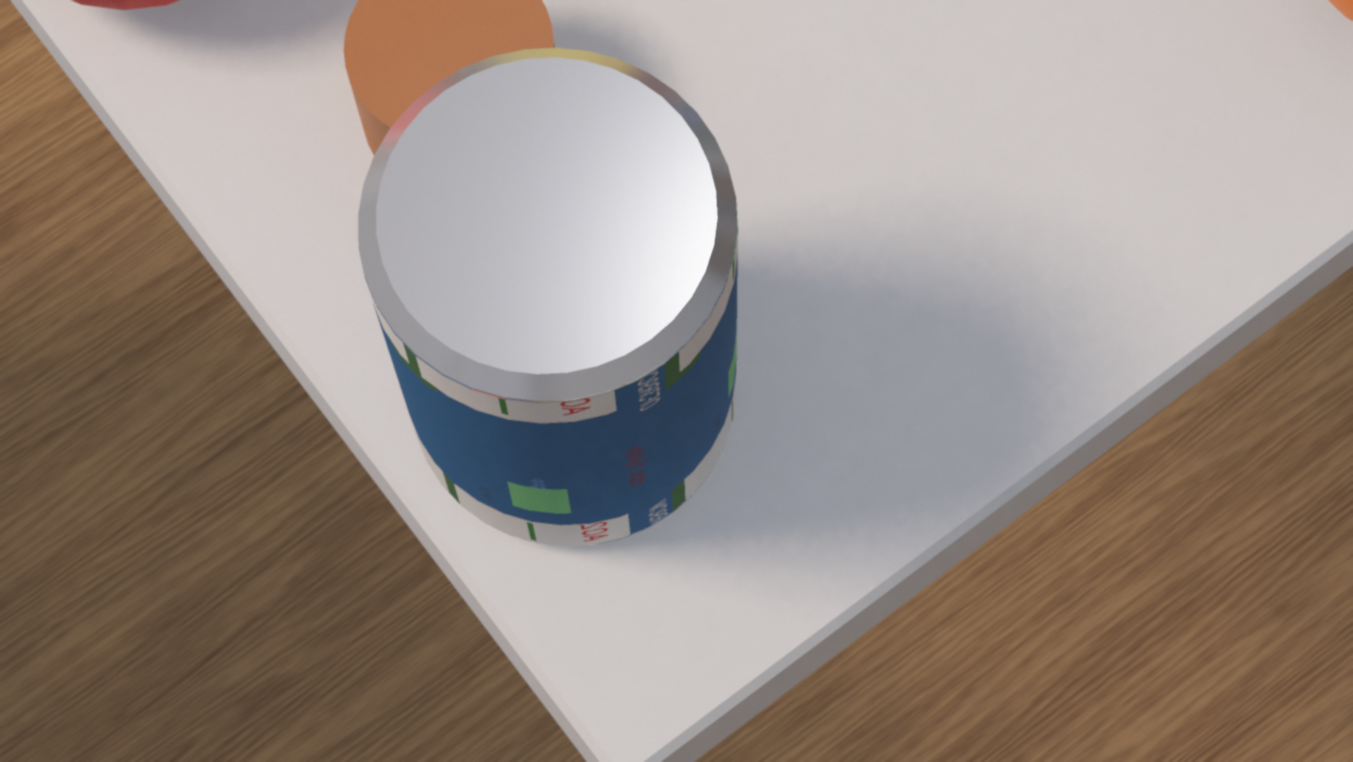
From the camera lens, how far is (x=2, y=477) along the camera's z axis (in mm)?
1493

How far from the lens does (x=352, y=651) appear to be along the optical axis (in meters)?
1.46

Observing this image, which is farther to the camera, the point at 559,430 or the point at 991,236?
the point at 991,236

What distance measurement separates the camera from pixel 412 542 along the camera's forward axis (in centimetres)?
147.8

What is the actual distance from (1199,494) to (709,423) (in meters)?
0.90

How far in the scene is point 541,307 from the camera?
557 millimetres

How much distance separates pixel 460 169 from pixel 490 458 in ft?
0.21

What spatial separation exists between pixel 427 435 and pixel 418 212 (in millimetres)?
71

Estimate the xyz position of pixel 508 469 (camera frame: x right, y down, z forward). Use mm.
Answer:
(-35, 18, 601)

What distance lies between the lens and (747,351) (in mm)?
670

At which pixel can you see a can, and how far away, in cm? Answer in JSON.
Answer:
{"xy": [558, 291], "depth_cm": 55.8}

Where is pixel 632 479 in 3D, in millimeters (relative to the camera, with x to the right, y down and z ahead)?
(-9, 21, 613)

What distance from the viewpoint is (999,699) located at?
1447mm

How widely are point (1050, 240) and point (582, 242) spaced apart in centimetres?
15.7

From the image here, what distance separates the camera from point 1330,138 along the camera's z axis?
26.97 inches

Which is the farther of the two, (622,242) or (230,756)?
(230,756)

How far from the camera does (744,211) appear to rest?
0.68 meters

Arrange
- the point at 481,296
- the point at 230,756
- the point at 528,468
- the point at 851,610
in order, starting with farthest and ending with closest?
the point at 230,756 → the point at 851,610 → the point at 528,468 → the point at 481,296
